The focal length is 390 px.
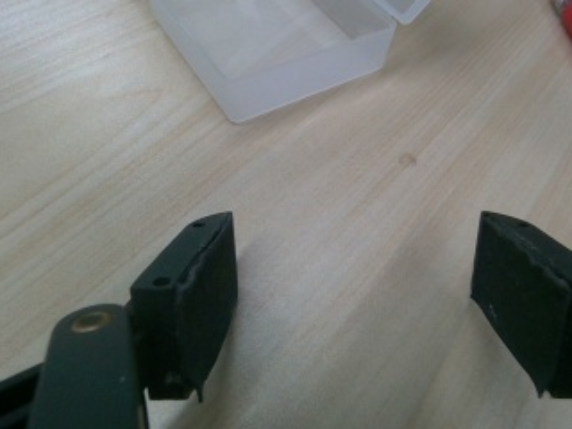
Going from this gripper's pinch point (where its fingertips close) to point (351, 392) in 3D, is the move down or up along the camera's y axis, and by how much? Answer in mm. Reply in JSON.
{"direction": "down", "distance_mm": 37}

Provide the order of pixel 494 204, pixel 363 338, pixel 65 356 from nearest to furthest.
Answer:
pixel 65 356 → pixel 363 338 → pixel 494 204

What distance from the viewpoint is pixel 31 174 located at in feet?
0.41

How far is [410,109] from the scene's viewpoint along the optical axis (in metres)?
0.14

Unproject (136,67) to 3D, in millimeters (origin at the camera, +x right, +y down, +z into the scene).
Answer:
(-57, -57, 152)

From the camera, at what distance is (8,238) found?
113mm

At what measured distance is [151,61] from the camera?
0.506 ft

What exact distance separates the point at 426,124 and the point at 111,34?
0.13 metres

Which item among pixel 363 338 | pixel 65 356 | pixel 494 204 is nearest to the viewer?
pixel 65 356

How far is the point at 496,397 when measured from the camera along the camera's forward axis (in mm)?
92

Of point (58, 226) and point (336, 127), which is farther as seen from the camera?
point (336, 127)

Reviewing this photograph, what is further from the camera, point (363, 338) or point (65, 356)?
point (363, 338)

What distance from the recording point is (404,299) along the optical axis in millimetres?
106

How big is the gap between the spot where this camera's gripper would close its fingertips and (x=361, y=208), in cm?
1.4

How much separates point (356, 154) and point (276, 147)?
2.8 centimetres

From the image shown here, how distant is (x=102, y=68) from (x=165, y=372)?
5.00 inches

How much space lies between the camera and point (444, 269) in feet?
0.36

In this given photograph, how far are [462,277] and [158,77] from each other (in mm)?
128

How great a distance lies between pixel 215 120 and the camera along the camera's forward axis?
0.456 feet

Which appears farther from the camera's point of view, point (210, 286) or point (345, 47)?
point (345, 47)

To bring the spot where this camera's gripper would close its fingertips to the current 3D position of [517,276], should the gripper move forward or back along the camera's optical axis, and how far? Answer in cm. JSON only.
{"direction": "back", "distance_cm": 3.7}

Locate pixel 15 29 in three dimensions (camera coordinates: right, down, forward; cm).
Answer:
(-10.7, -7.4, 16.1)

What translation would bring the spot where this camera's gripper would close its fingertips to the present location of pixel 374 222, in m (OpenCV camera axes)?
(0.008, -0.004, 0.007)

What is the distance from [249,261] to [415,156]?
69mm

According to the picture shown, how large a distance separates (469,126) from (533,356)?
0.316 feet

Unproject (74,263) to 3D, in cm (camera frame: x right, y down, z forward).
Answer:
(-5.7, 1.3, 11.0)

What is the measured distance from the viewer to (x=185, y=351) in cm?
6.7
